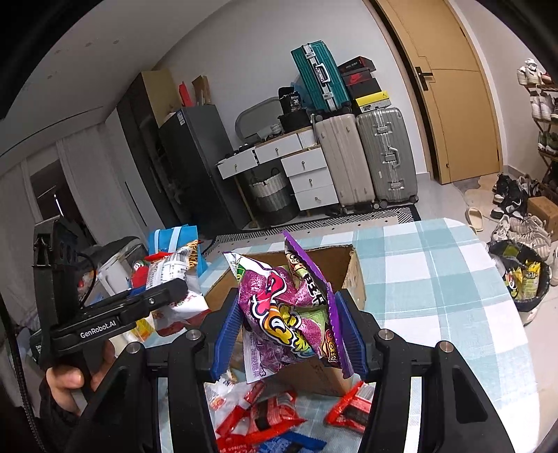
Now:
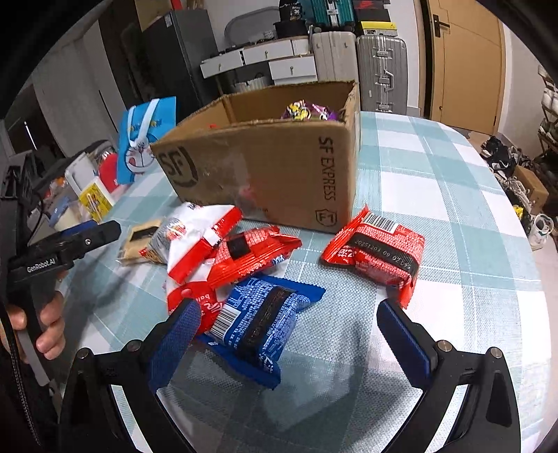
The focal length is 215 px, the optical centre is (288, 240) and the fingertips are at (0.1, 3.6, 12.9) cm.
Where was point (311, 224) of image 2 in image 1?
[319, 387]
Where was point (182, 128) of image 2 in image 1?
[212, 294]
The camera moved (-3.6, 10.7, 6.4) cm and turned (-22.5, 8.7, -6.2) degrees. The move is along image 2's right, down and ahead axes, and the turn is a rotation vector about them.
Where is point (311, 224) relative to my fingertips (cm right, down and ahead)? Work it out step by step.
In image 1: (319, 387)
Lens distortion: too large to triangulate
Estimated depth: about 20.7 cm
Right of the camera = (x - centre x) * depth / focal length = (311 - 288) * 20.7 / 215 = 2.2 cm
Down from the camera = (y - centre y) * depth / focal length = (224 - 240) * 20.7 / 215 = -1.5 cm
From the fingertips = (right, down, depth) - fingertips = (2.2, -1.5, 20.7) - (0.1, 3.6, 12.9) = (2.1, -5.1, 7.8) cm
If I closed now, would that point be between the fingertips? no
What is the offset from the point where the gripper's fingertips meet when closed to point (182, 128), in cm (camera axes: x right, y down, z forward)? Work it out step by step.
In image 1: (212, 294)
Lens distortion: too large to triangulate
Estimated depth: about 23.0 cm
Right of the camera: about -14.0 cm
Down from the camera: about -14.8 cm
From the fingertips = (right, down, depth) - fingertips = (-14.0, -14.8, 23.0) - (0.1, 3.6, 12.9) = (-14.1, -18.4, 10.1) cm
If I closed now, would that point be between the fingertips? no
